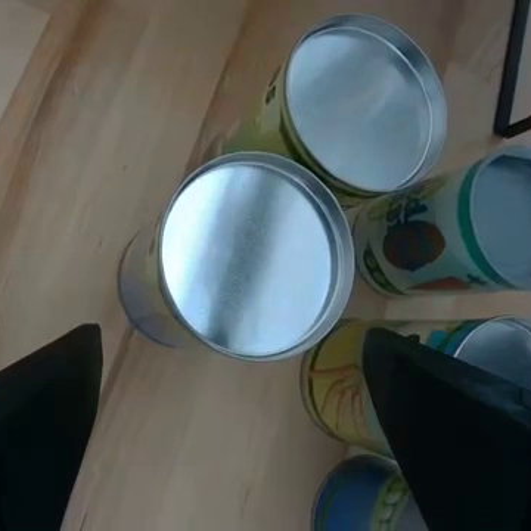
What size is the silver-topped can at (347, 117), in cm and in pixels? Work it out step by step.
Real span ~ 6.6 cm
Opposite edges: (280, 67), (423, 174)
Apparent span = sqrt((423 - 280)**2 + (174 - 67)**2) = 179 px
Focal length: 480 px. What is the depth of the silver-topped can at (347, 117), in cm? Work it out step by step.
Distance from the camera = focal length * real span / apparent span = 480 * 6.6 / 179 = 17.7 cm
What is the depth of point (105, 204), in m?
0.24
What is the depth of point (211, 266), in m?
0.15
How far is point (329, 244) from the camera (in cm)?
16.1
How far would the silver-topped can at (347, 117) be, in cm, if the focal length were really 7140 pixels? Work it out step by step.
Distance from the camera = focal length * real span / apparent span = 7140 * 6.6 / 179 = 263.3 cm
